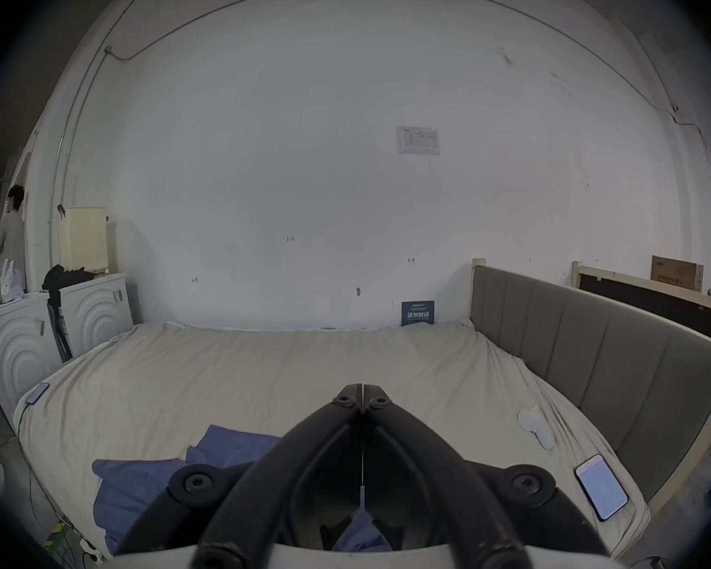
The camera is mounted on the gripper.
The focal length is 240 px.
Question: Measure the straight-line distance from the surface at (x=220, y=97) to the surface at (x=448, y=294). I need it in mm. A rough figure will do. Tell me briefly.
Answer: Straight line: 1819 mm.

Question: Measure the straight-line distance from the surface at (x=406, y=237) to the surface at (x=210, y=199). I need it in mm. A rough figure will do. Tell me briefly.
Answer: Straight line: 1111 mm.

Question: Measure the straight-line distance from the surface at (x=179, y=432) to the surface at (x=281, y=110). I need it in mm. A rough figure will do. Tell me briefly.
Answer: Straight line: 1471 mm.

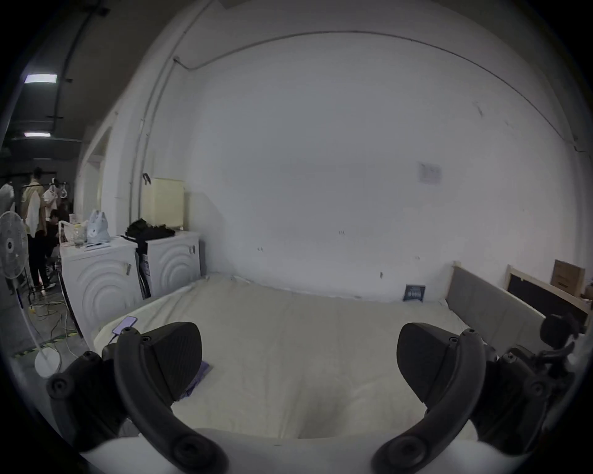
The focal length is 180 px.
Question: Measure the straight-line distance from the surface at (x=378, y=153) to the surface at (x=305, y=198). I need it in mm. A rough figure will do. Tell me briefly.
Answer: Straight line: 651 mm.

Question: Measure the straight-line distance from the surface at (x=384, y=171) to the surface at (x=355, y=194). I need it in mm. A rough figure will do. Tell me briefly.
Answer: Straight line: 288 mm.

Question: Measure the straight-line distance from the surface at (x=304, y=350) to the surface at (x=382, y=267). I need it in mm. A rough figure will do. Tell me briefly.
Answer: Straight line: 849 mm.

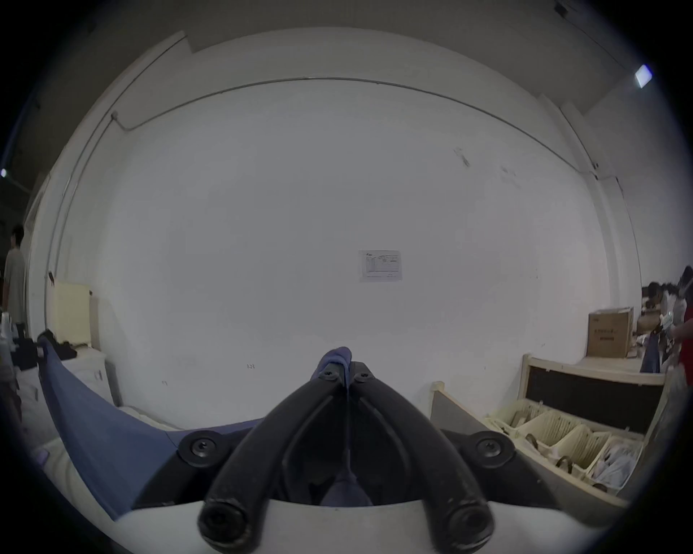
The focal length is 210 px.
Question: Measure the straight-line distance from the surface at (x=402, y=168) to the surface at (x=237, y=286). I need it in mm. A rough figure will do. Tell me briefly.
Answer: Straight line: 1148 mm.

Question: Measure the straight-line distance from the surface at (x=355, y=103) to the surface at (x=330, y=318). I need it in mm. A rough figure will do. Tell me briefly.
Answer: Straight line: 1501 mm.

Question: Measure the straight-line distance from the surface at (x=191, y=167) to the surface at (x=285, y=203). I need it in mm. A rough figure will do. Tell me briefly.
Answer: Straight line: 822 mm.

